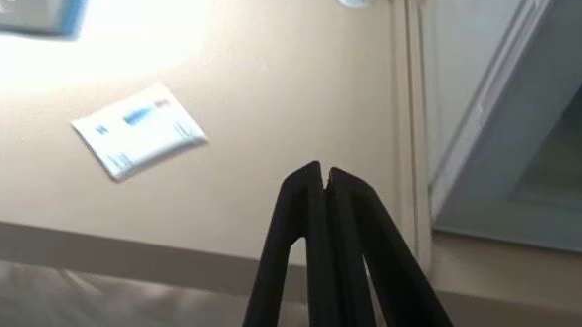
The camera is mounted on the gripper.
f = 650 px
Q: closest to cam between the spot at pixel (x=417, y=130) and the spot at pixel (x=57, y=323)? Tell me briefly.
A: The spot at pixel (x=417, y=130).
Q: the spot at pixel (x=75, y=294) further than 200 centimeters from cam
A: no
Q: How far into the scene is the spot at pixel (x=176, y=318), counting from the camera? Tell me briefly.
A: About 99.4 centimeters from the camera.
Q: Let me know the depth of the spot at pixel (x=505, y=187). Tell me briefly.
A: 65.3 centimeters.
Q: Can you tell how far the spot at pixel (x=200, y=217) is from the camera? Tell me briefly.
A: I'd say 69.3 centimeters.
